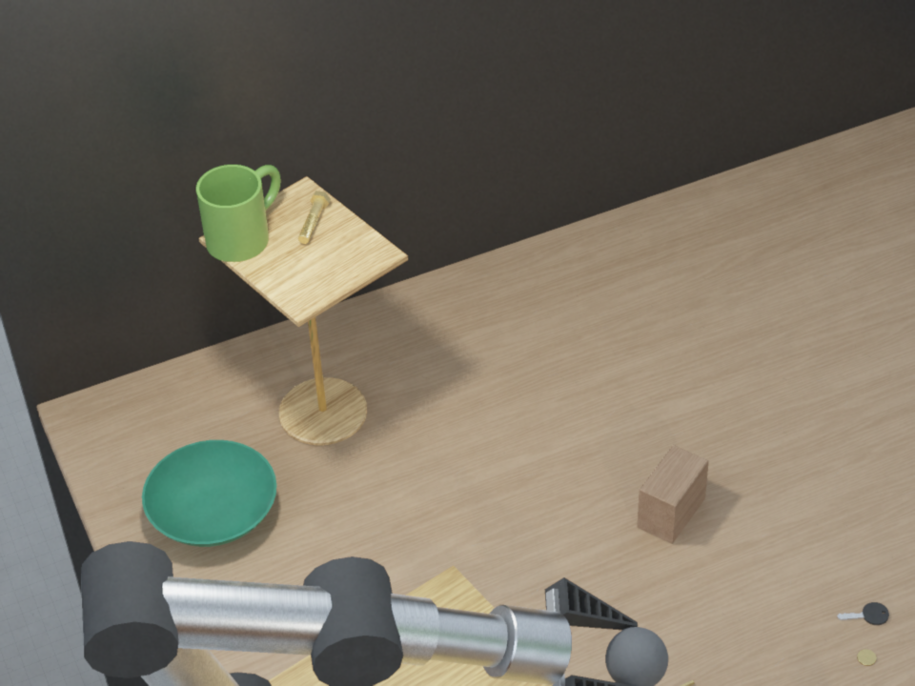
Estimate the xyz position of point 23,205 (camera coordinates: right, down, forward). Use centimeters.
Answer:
(-46.4, -14.7, 205.7)

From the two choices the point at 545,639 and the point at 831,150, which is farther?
the point at 831,150

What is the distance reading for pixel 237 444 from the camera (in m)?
2.16

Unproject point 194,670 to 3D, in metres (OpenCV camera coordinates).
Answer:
(-0.226, 0.282, 1.658)

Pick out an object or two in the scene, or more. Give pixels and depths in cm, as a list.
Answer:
- coin (866, 657): 197.6 cm
- bowl (209, 493): 215.3 cm

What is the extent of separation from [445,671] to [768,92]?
2.943 feet

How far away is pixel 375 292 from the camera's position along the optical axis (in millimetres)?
2372

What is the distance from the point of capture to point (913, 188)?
8.112 feet

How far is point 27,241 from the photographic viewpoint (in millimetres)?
2092

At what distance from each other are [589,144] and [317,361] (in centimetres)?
45.9

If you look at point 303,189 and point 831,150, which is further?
point 831,150

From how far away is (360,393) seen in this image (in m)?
2.25

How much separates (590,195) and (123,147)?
2.100 ft

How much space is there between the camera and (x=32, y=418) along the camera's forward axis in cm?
227.2

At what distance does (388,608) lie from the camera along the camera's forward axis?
1.65m

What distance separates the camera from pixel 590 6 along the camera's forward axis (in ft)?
7.26

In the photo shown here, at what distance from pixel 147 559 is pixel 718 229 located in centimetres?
106.0

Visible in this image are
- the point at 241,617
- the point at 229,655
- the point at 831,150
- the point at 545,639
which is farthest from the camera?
the point at 831,150
